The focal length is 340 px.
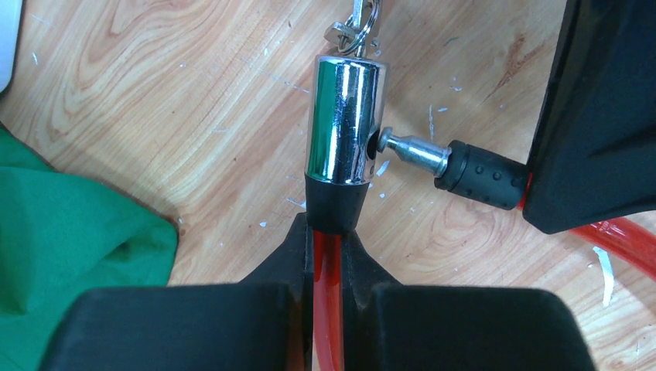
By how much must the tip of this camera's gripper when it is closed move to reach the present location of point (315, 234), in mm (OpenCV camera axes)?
(-6, -1, -24)

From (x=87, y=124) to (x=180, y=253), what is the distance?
0.316 ft

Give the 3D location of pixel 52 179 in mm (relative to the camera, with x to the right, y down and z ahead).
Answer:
(-148, -5, 174)

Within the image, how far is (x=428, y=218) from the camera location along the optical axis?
160 millimetres

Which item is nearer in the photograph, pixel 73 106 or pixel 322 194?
pixel 322 194

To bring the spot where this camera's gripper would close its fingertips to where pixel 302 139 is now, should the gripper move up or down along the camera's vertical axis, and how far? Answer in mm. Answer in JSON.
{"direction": "up", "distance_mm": 43}

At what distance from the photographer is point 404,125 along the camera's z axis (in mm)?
157

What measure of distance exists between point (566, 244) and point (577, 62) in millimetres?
113

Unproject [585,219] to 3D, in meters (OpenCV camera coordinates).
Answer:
(0.076, 0.009, 0.099)

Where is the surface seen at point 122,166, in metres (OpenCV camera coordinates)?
(-0.125, -0.013, 0.195)

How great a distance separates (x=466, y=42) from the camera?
14.7 centimetres

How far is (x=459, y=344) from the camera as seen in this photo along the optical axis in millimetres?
31

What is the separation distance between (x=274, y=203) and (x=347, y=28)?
0.100 metres

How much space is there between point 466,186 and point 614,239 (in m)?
0.075

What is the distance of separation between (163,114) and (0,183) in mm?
83

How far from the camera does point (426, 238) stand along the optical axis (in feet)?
0.529

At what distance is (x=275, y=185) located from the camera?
0.576 ft

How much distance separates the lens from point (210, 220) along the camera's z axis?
187 millimetres

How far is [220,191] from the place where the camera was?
0.183m

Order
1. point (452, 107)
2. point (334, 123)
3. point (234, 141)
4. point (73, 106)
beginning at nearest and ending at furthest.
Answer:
point (334, 123) < point (452, 107) < point (234, 141) < point (73, 106)

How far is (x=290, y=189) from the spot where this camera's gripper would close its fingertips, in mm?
37

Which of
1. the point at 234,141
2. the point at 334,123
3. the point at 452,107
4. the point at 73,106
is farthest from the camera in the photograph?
the point at 73,106

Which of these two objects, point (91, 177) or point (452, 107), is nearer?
point (452, 107)

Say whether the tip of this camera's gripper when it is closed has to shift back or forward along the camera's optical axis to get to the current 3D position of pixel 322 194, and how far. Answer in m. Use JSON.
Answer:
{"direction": "back", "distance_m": 0.036}

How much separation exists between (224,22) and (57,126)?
127 millimetres

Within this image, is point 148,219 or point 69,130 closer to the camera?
point 148,219

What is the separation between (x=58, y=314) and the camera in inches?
8.52
